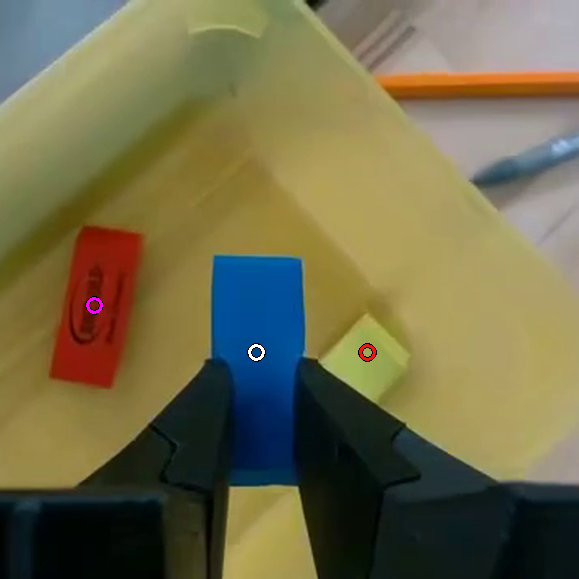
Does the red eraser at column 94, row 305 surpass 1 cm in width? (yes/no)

Yes

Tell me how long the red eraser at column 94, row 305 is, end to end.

5.1 cm

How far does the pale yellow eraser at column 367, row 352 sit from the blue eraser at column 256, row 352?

8.3 cm

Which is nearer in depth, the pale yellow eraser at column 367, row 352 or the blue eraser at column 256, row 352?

The blue eraser

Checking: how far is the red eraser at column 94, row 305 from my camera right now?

16.8 cm

